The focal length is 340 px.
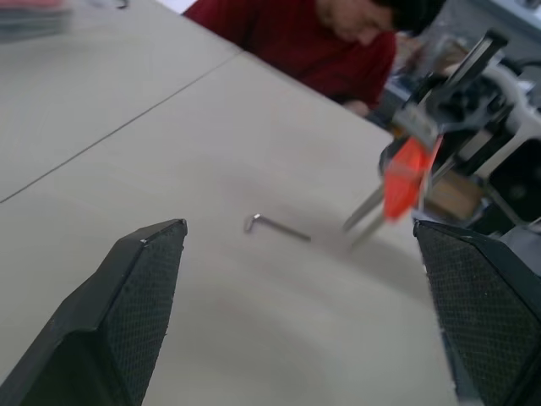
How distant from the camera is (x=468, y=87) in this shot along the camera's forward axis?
191 millimetres

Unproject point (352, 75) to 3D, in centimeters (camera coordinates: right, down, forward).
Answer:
(21.3, -33.8, 86.5)

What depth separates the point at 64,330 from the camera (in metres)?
0.055

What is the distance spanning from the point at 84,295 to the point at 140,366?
0.019 metres

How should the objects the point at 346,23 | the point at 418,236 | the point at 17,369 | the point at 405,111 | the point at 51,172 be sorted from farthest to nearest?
the point at 346,23
the point at 51,172
the point at 405,111
the point at 418,236
the point at 17,369

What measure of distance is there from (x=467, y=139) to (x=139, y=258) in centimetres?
19.7

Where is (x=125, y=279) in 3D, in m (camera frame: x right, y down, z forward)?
(-0.028, 0.014, 0.064)

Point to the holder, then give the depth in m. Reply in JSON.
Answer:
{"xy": [405, 173], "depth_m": 0.159}

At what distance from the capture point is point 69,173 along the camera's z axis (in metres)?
0.268

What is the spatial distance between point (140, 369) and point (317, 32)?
2.927 ft

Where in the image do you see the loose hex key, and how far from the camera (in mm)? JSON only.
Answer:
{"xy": [275, 227], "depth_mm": 323}

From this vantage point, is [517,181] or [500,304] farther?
[517,181]

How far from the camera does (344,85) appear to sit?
873mm

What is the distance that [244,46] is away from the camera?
0.862 m

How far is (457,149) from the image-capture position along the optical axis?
0.200 m

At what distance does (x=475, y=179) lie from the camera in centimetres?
20.3

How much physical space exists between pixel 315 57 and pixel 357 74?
0.121 metres

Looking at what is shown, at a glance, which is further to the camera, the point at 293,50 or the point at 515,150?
the point at 293,50

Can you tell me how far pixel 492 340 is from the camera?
6.7 centimetres
